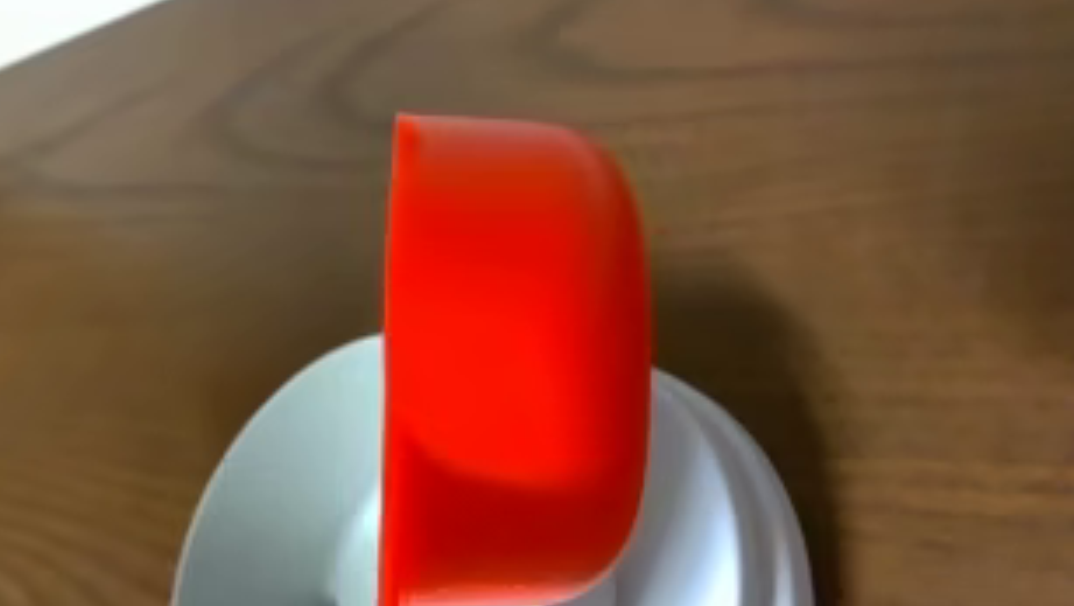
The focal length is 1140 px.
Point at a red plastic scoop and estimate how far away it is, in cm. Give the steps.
Position in the image: (512, 236)
Opposite edges: (384, 445), (643, 452)
Size in pixels = √((643 − 384)² + (452 − 445)²) = 259 px
Actual size ≈ 2.3 cm
Distance from the camera = focal length × actual size / size in pixels = 1140 × 2.3 / 259 = 10.1 cm
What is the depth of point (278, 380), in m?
0.453
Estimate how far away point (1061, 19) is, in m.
0.288
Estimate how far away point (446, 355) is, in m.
0.099
